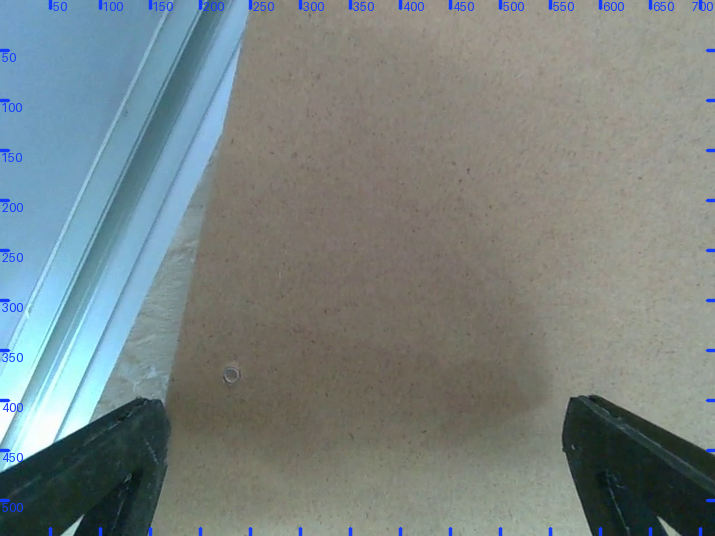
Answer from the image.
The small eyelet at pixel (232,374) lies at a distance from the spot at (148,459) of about 24 millimetres.
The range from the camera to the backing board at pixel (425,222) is 106 millimetres.
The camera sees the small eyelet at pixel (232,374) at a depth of 103 millimetres.
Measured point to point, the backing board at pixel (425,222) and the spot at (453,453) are 56 millimetres apart.
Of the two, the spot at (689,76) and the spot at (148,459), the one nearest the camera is the spot at (148,459).
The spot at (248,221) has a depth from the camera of 104 millimetres.
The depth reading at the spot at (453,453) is 105 millimetres.
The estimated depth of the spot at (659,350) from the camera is 108 millimetres.
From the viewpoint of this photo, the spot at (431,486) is 104 millimetres away.
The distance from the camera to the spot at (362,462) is 104 millimetres.
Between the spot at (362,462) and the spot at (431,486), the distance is 18 millimetres.
